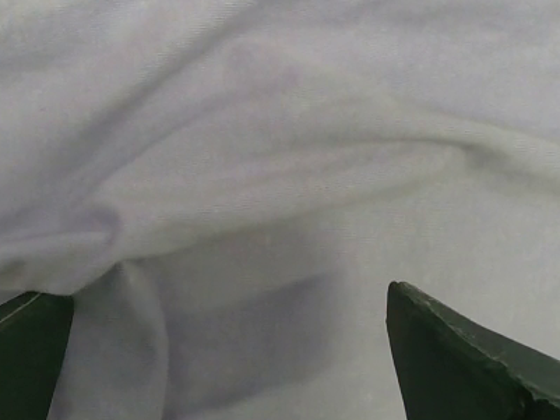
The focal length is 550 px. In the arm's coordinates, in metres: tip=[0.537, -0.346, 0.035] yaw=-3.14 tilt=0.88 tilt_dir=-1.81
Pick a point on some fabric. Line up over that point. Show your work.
Fabric: at (214, 101)
Where the gripper would land: (211, 283)
Error right in the image ≈ 0.000 m
Error up in the image ≈ 0.055 m
Image right, in the arm's axes = (cos(yaw), sin(yaw)) = (cos(-3.14), sin(-3.14)) = (-1.000, -0.002)
Image up, in the arm's axes = (-sin(yaw), cos(yaw)) = (0.002, -1.000)
Move = error right × image right + error up × image up = 0.000 × (-1.000, -0.002) + 0.055 × (0.002, -1.000) = (0.000, -0.055) m
Goal = tip + move = (0.537, -0.346) + (0.000, -0.055) = (0.537, -0.401) m
Length of the move = √(0.000² + (-0.055)²) = 0.055 m
Lined up before the move (within 0.02 m)? 0.055 ≥ 0.02, so no
